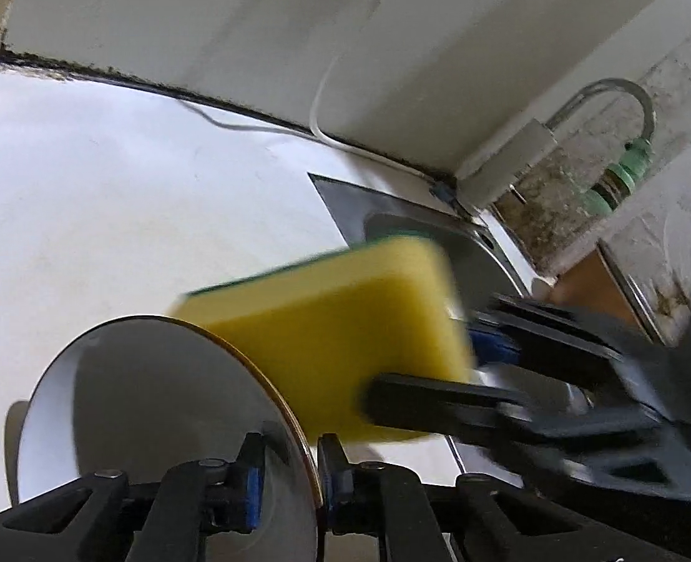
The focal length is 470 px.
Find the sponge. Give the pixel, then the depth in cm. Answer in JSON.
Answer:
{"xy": [337, 333], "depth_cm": 14.1}

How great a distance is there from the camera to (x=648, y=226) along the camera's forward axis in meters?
0.809

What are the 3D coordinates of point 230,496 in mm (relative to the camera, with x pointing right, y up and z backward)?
(-24, -46, -90)

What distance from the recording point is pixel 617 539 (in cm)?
6.2

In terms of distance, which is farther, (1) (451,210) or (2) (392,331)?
(1) (451,210)

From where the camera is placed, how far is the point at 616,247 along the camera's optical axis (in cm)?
85.1

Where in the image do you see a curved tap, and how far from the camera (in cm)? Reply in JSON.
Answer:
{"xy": [650, 116], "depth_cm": 46.8}

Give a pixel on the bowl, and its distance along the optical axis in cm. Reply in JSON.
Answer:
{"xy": [150, 414], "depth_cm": 14.1}

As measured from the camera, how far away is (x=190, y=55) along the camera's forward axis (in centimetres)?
35.1

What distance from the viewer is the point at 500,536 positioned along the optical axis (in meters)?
0.067

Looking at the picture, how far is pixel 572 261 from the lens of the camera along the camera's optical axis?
770 millimetres

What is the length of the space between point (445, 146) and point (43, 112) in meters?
0.516

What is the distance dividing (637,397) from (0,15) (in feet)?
1.408

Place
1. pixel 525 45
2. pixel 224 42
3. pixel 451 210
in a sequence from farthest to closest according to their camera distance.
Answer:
pixel 451 210, pixel 525 45, pixel 224 42

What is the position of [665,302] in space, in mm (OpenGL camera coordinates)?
(653, -23, -786)

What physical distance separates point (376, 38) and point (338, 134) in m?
0.134

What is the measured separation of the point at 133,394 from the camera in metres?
0.139

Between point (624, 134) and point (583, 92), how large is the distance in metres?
0.197

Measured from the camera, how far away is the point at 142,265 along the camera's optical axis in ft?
0.803

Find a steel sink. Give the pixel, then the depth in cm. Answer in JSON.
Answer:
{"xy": [478, 269], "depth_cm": 61.0}

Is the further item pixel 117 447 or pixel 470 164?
pixel 470 164
